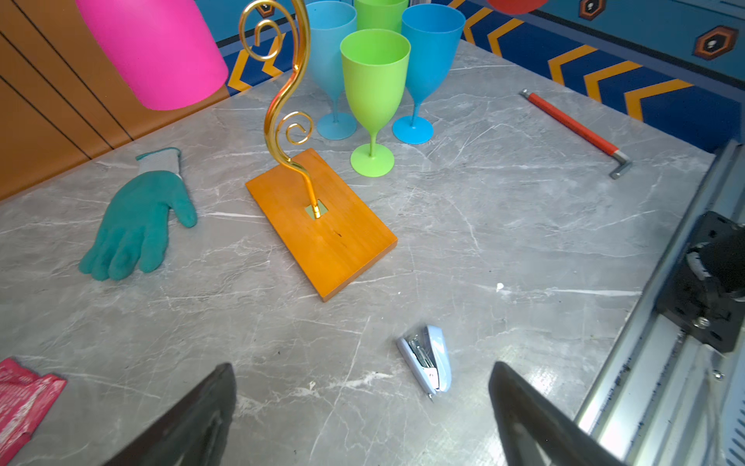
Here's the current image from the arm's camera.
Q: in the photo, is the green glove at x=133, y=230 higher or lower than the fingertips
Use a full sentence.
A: In the photo, the green glove at x=133, y=230 appears higher than the fingertips.
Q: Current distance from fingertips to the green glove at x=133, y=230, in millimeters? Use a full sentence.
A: Right now, the green glove at x=133, y=230 is 411 mm from the gripper tips.
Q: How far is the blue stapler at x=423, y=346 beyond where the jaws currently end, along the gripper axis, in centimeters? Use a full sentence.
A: Counting only the direction the gripper points, the blue stapler at x=423, y=346 is ahead of the jaw tips by 13.3 cm.
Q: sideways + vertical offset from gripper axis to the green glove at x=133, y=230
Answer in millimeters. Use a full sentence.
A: In the tool frame, pointing the fingers straight at the green glove at x=133, y=230 calls for a shift of 310 mm to the left and 74 mm down.
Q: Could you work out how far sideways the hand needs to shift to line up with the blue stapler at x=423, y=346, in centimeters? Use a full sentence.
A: The horizontal offset in the image from the tool tip to the blue stapler at x=423, y=346 is 6.6 cm to the right.
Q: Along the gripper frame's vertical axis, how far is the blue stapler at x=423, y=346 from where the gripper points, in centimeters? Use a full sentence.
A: The TCP, moving up or down in the gripper frame to center on the blue stapler at x=423, y=346, needs to go 14.2 cm down.
